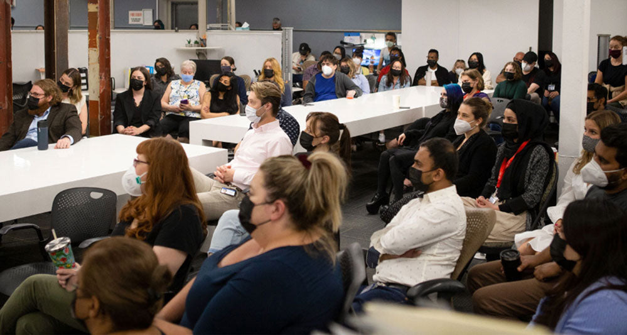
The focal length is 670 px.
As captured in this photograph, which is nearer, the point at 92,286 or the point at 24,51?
the point at 92,286

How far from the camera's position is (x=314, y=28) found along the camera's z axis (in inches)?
722

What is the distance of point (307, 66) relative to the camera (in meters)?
13.3

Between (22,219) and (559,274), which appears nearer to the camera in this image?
(559,274)

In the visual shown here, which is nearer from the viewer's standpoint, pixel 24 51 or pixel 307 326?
pixel 307 326

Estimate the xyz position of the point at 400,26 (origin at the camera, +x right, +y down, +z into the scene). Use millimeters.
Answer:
(2245, -3634, 17297)

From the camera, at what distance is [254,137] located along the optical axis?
460cm

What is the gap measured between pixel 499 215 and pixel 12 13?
16.6 metres

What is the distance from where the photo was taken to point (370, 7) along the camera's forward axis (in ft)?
57.6

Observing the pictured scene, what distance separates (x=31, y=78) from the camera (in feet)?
33.3

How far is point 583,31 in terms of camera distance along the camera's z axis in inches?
188

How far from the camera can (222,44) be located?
42.1ft

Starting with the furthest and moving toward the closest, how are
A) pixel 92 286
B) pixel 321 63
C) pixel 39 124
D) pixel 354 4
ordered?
pixel 354 4
pixel 321 63
pixel 39 124
pixel 92 286

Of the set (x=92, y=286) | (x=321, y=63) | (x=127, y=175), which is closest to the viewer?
(x=92, y=286)

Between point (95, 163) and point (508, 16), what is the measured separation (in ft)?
29.1

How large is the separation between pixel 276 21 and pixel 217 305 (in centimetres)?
1551

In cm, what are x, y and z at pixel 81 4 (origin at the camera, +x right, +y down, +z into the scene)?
(-644, -454, 1870)

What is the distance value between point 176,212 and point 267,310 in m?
1.11

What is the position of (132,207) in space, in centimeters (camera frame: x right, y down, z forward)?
(-84, 18, 311)

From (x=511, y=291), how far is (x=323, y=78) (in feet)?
19.0

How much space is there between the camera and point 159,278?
194 cm

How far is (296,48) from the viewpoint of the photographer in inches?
727

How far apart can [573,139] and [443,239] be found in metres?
2.28
